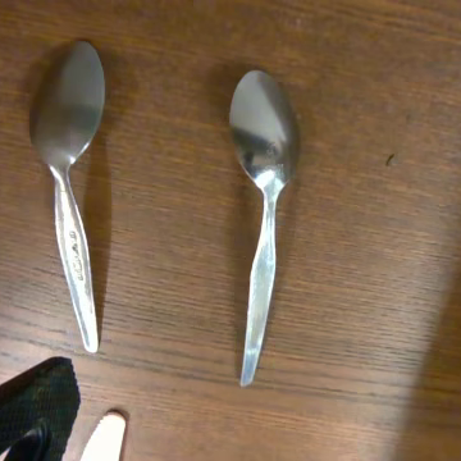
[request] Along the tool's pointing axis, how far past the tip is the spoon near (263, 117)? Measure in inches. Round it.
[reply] 3in
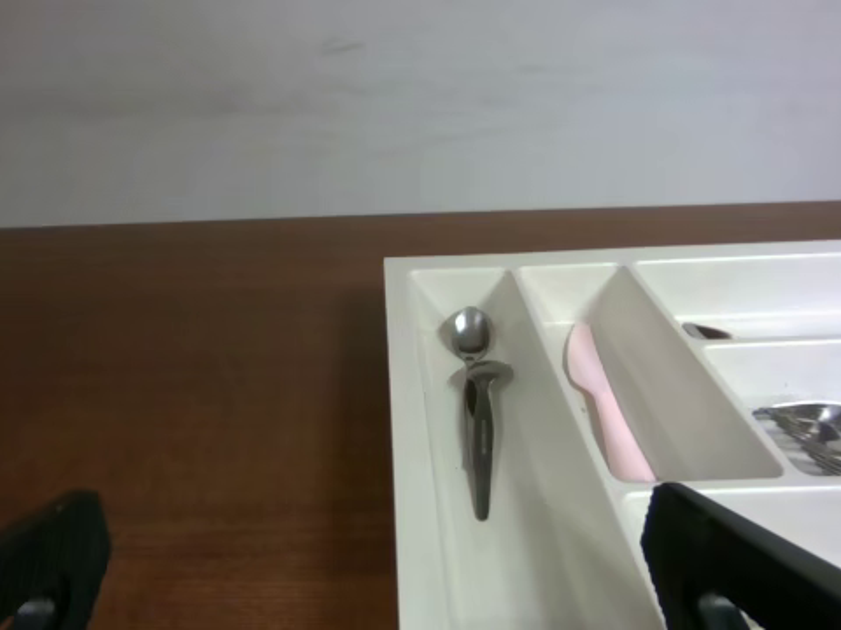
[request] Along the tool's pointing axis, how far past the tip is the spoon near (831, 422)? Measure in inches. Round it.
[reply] 7in
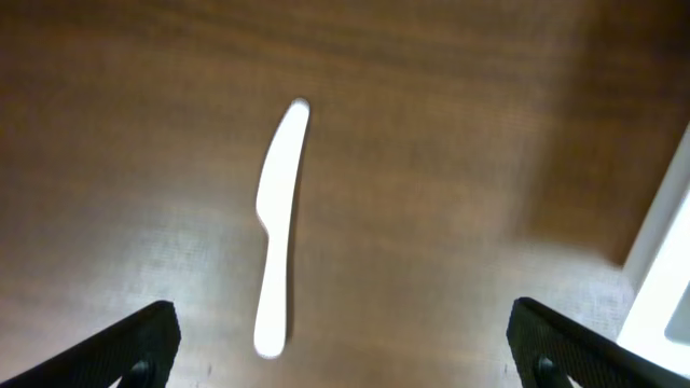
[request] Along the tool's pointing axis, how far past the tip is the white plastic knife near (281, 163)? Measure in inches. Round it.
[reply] 5in
